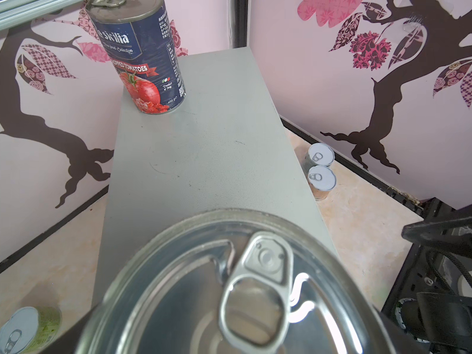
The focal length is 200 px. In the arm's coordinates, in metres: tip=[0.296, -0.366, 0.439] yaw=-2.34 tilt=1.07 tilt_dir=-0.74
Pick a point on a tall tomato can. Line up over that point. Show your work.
Tall tomato can: pixel (144, 58)
Going straight down, the gripper lands at: (234, 296)
Offset right in the image ≈ -0.088 m
Offset up in the image ≈ 0.196 m
Image right, in the arm's axes = (cos(yaw), sin(yaw)) = (cos(-2.34), sin(-2.34)) = (-0.696, -0.718)
Image up, in the arm's axes = (-sin(yaw), cos(yaw)) = (0.718, -0.696)
Move = offset right × image right + offset up × image up = -0.088 × (-0.696, -0.718) + 0.196 × (0.718, -0.696) = (0.202, -0.073) m
Goal = tip + move = (0.296, -0.366) + (0.202, -0.073) = (0.498, -0.439) m
Distance to move = √(0.202² + (-0.073)²) = 0.215 m
Lined up before moving (within 0.02 m)? 0.215 ≥ 0.02, so no
